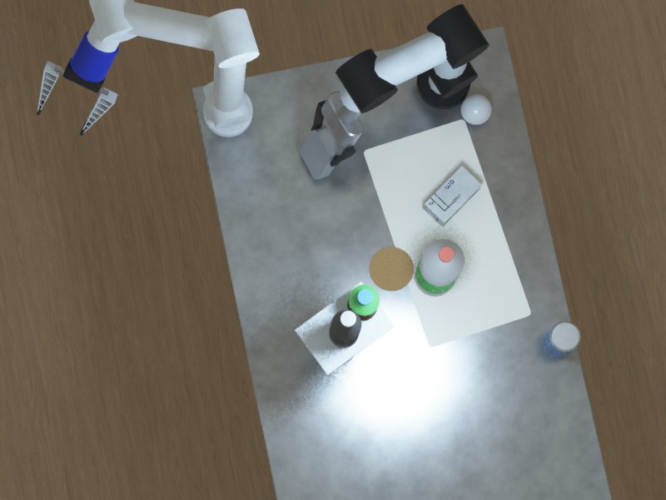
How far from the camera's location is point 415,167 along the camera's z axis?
4.915 meters

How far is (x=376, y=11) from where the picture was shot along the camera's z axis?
5.927 metres

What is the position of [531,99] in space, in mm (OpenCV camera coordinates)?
(523, -396, 5903)

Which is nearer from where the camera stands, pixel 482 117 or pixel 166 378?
pixel 482 117

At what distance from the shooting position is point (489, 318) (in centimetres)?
486.7

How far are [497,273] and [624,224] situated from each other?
106.2 centimetres

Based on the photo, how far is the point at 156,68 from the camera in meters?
5.883

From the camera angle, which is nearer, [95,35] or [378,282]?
[95,35]

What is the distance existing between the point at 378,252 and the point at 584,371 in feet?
3.653

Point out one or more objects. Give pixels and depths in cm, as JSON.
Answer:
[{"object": "box", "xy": [452, 196], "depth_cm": 485.2}, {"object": "bottle", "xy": [439, 267], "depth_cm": 460.9}]

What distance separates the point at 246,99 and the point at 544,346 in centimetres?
83.5

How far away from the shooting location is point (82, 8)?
590.2 centimetres

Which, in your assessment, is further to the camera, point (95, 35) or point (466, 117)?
point (466, 117)

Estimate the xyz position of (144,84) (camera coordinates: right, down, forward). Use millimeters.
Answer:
(-495, -434, 5875)

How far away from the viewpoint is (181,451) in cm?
572.7

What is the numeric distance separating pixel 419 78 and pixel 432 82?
5.9 cm

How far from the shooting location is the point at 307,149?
15.913 feet

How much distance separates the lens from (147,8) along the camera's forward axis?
432.1 centimetres
